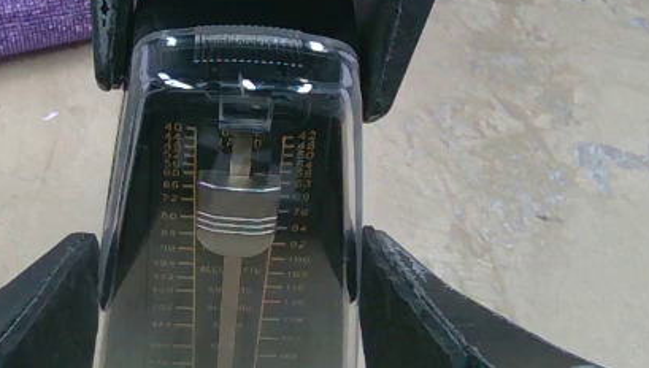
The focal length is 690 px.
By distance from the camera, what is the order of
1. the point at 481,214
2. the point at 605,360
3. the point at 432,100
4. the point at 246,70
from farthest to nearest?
the point at 432,100
the point at 481,214
the point at 605,360
the point at 246,70

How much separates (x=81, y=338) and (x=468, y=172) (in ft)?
0.886

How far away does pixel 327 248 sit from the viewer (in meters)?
0.126

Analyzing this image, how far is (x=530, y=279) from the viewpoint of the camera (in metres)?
0.327

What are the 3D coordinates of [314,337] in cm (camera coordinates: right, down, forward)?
(-0.2, 2.9, 13.2)

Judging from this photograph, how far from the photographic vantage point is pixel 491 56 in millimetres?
411

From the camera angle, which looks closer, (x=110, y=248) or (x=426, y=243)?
(x=110, y=248)

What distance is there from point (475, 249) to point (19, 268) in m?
0.207

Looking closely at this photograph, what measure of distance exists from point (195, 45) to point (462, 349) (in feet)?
0.201

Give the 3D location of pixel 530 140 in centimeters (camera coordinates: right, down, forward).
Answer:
(10.7, -2.3, 37.7)

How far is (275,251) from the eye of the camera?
0.124m

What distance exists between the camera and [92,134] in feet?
1.111

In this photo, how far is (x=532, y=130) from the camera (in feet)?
1.251

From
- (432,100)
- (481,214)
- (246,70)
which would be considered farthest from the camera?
(432,100)

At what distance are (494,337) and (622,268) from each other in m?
0.271

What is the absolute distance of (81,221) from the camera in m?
0.309

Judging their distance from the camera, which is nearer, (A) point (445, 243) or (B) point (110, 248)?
(B) point (110, 248)

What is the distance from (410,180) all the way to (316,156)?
0.237 metres

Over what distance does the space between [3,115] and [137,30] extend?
258mm

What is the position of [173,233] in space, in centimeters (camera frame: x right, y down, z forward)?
(-2.7, 0.9, 12.1)

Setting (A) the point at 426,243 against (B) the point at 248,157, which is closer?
(B) the point at 248,157

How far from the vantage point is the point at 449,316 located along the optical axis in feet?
0.321

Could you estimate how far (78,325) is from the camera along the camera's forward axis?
0.374ft
